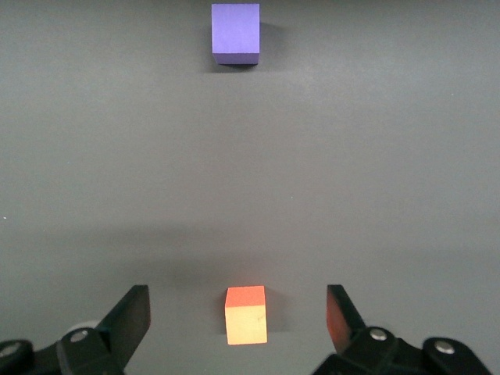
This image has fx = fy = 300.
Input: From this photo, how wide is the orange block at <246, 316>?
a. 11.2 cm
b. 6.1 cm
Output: b. 6.1 cm
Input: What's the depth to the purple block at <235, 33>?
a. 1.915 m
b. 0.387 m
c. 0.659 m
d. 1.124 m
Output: b. 0.387 m
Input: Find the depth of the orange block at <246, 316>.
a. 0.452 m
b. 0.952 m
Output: a. 0.452 m
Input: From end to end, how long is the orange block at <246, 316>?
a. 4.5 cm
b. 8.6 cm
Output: b. 8.6 cm
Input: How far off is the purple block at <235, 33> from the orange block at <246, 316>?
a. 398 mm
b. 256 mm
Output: a. 398 mm
